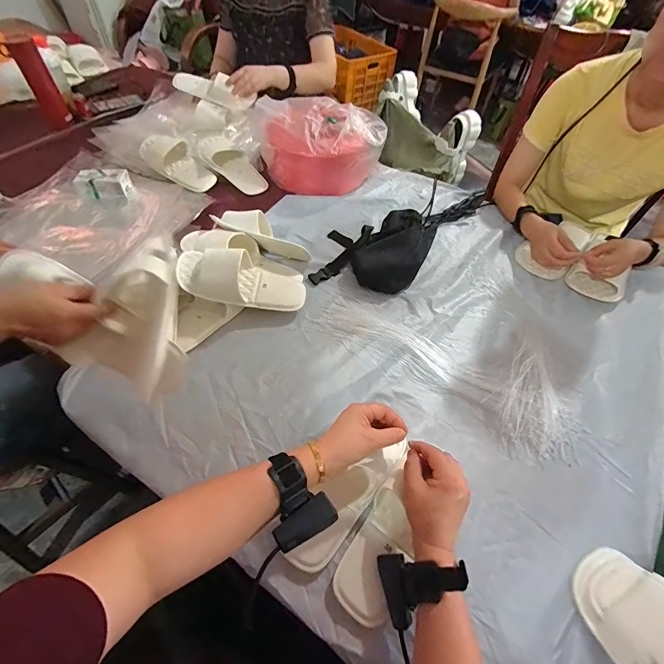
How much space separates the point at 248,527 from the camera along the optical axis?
381 millimetres

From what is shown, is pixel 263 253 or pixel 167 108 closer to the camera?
pixel 263 253

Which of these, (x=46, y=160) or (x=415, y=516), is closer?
(x=415, y=516)

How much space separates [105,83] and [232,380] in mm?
1429

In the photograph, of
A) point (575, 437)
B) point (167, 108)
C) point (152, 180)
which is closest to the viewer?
point (575, 437)

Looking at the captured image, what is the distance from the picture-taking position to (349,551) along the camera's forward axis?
1.504 ft

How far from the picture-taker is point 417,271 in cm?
78.4

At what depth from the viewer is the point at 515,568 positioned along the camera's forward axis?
0.465 meters

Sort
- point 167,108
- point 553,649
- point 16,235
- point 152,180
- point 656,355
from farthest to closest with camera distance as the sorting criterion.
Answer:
point 167,108, point 152,180, point 16,235, point 656,355, point 553,649

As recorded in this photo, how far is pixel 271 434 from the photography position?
56.4 centimetres

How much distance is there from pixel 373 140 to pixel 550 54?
0.649m

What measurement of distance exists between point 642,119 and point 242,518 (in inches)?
42.27

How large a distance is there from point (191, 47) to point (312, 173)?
1.553 metres

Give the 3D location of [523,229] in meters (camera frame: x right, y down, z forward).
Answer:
(0.424, -0.226, 0.802)

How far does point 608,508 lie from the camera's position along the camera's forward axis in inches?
20.08

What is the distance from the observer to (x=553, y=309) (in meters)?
0.733

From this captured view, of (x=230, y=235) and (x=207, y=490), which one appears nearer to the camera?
(x=207, y=490)

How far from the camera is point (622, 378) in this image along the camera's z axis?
0.640 m

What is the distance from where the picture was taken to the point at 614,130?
80.9 centimetres

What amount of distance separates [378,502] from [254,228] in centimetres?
55.2

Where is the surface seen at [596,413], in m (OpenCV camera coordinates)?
(0.434, 0.133, 0.595)

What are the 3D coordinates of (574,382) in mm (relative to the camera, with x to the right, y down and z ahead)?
(420, 87, 627)

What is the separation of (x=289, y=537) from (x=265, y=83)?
118.1 cm
